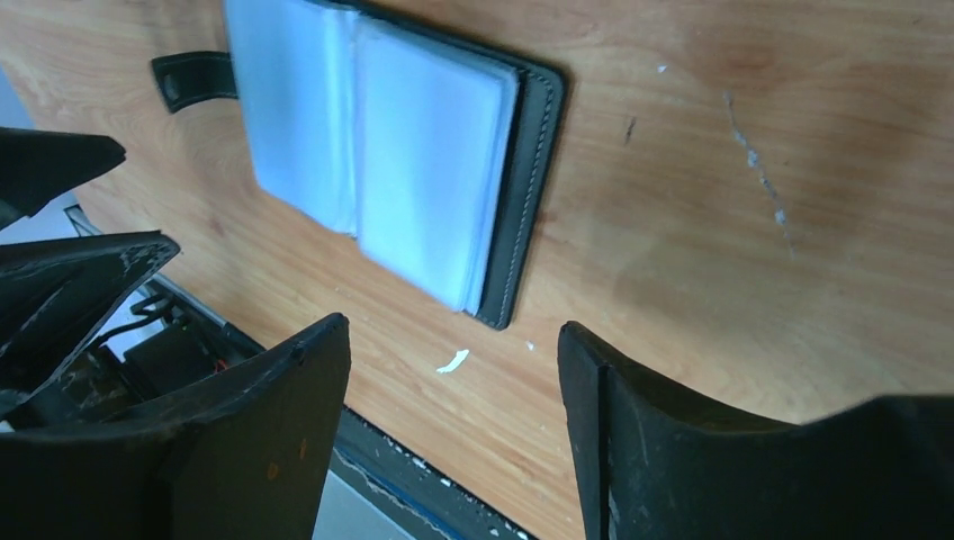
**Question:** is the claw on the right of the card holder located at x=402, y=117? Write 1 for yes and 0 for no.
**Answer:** 1

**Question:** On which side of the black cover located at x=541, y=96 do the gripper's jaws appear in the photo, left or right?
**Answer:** Left

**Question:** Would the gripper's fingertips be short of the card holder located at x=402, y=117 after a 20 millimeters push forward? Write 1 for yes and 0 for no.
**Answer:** 1

